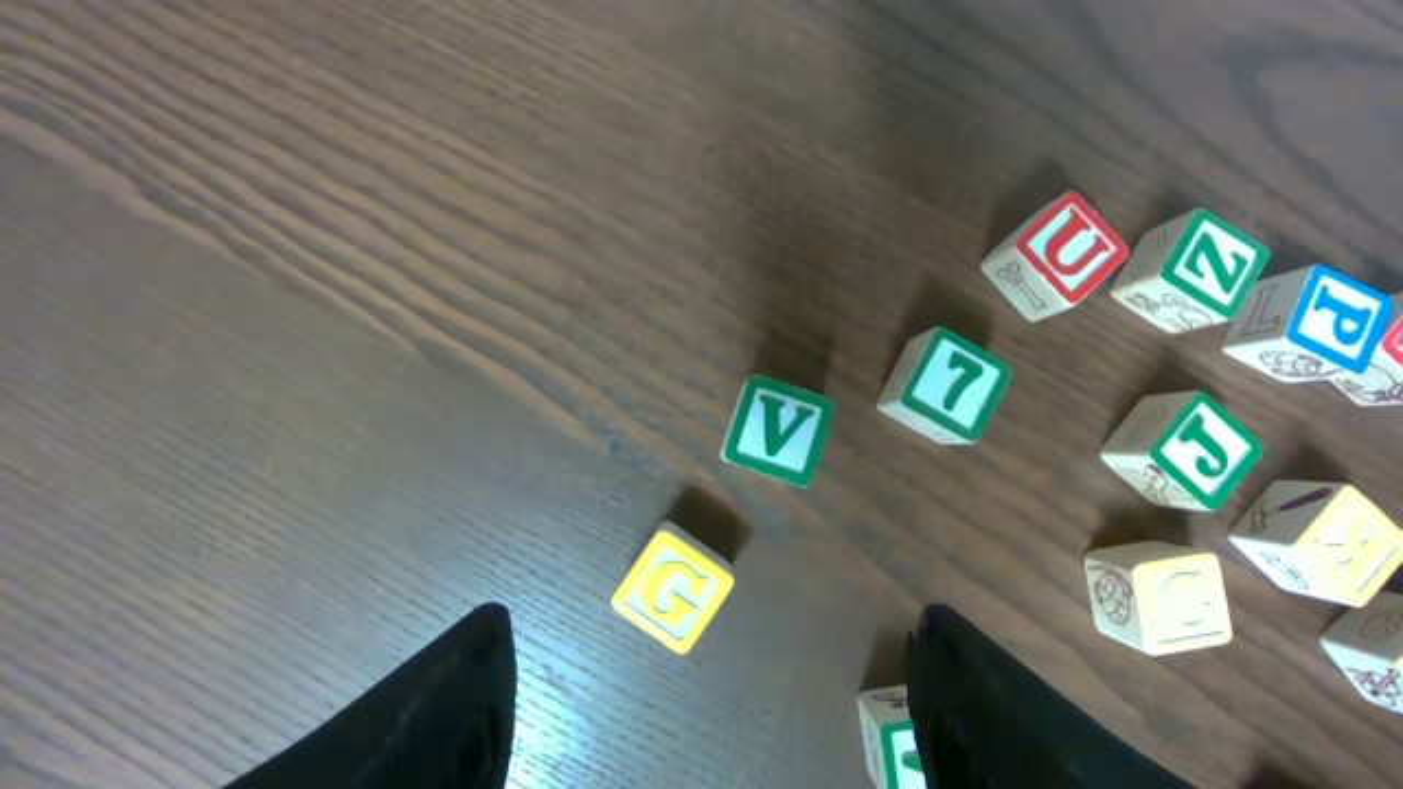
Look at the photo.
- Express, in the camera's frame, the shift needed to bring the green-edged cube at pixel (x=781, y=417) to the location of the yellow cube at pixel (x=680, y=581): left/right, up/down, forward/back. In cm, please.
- 3 centimeters left / 5 centimeters down / 0 centimeters back
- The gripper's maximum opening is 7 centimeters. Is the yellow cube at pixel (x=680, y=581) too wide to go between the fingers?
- no
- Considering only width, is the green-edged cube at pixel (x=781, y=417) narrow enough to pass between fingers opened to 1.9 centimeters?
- no
